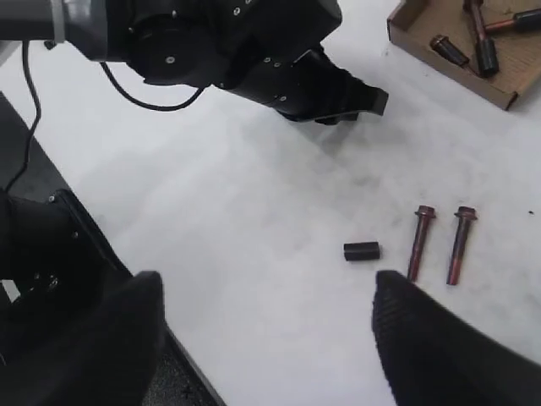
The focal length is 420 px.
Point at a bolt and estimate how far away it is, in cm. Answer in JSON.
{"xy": [467, 216], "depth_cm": 39.4}
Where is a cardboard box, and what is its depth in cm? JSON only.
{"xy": [418, 20], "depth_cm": 47.1}
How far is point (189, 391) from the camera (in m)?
0.445
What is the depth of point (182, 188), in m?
0.519
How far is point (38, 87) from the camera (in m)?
0.647
